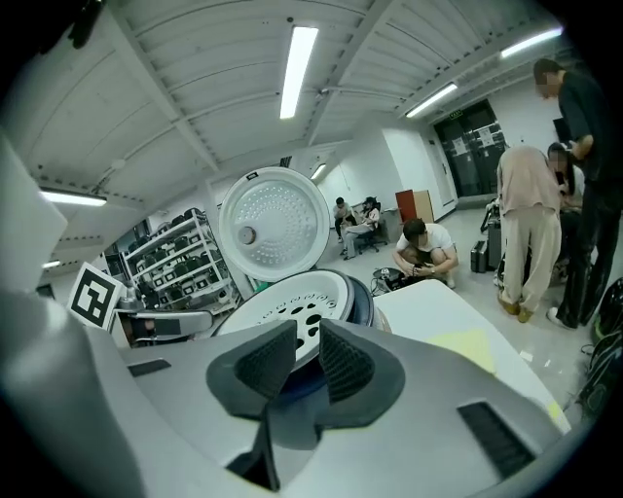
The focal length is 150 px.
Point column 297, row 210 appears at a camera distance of 12.9 in.
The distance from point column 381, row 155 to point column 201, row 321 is 142.3 in.
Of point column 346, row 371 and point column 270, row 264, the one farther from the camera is point column 270, row 264.
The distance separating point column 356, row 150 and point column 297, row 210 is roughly 150.9 in.
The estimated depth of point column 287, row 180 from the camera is 12.4 in.
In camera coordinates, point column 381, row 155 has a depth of 104.0 in.
